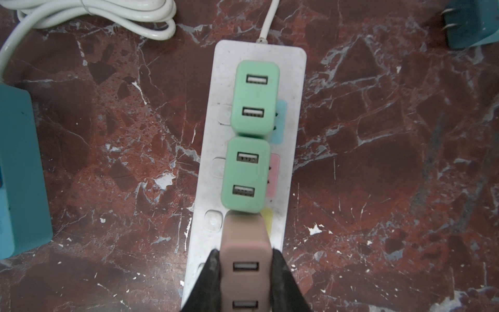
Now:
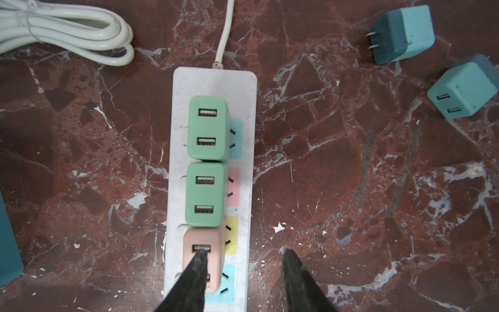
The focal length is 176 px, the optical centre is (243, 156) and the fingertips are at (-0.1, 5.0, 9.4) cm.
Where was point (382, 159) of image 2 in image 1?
[451, 164]
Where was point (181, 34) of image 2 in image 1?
[224, 11]
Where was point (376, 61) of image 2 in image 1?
[450, 45]
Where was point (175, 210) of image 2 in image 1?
[204, 194]
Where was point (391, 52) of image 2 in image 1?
[474, 33]
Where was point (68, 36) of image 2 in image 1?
[115, 6]
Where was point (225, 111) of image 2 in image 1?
[277, 80]
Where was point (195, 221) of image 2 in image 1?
[232, 203]
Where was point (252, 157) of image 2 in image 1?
[294, 144]
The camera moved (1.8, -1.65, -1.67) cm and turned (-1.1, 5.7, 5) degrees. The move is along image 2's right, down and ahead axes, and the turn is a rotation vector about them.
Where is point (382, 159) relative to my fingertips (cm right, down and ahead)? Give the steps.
In image 1: (451, 164)
Lens distortion: small
Without the rotation = (451, 164) rotated by (1.1, -5.7, -5) degrees = (413, 144)
Parallax in x = 413 - 382 = 31 px
Pixels from centre = 413 - 243 = 170 px
Depth = (focal length × move right - pixels from centre × move ahead) / parallax = (176 × 1.8 - 170 × (-1.67)) / 31 = (316.8 - (-283.9)) / 31 = 600.7 / 31 = 19.4 cm
Right of the camera ≈ 15.5 cm
Down from the camera ≈ 0.3 cm
Offset = (right, down, depth) - fingertips = (15.5, 0.3, 19.4) - (-0.1, 5.0, 9.4) = (15.6, -4.7, 10.0) cm
Between the fingers? no
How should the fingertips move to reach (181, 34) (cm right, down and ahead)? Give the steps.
In image 1: (224, 11)
Lens distortion: small
Without the rotation = (224, 11) rotated by (1.1, -5.7, -5) degrees = (192, 5)
Parallax in y = 5 - 34 = -29 px
Pixels from centre = 5 - 156 = -151 px
Depth = (focal length × move down - pixels from centre × move ahead) / parallax = (176 × (-1.65) - (-151) × (-1.67)) / (-29) = (-290.4 - 252.17) / (-29) = -542.57 / (-29) = 18.7 cm
Right of the camera ≈ -6.6 cm
Down from the camera ≈ -12.2 cm
Offset = (right, down, depth) - fingertips = (-6.6, -12.2, 18.7) - (-0.1, 5.0, 9.4) = (-6.5, -17.2, 9.3) cm
Between the fingers? no
